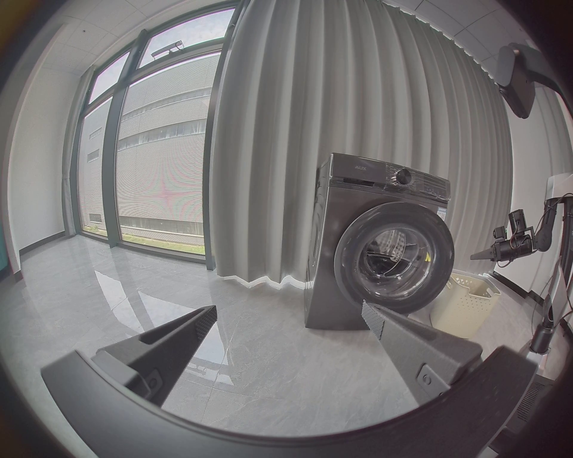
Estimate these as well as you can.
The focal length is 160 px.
Along the optical axis, the surface at (249, 254) is offset behind the surface at (293, 118) by 8.3 inches.
The vector from the surface at (274, 135) to the machine located at (383, 239) has a length of 32.5 inches.
The machine located at (383, 239) has a depth from the camera of 23.3 inches.
The depth of the surface at (248, 328) is 27.8 inches.
The actual distance between the surface at (319, 368) and the surface at (248, 328) is close to 15.5 inches.
The depth of the surface at (319, 368) is 20.1 inches.
